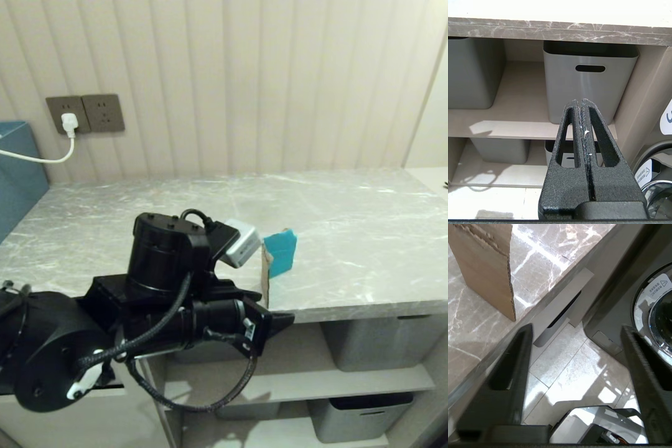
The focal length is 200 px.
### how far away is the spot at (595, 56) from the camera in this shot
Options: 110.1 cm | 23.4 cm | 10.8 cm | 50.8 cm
50.8 cm

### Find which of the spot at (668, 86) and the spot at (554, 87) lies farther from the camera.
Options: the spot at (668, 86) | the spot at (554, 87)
the spot at (554, 87)

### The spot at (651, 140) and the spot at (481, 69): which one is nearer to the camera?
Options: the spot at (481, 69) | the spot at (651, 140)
the spot at (651, 140)

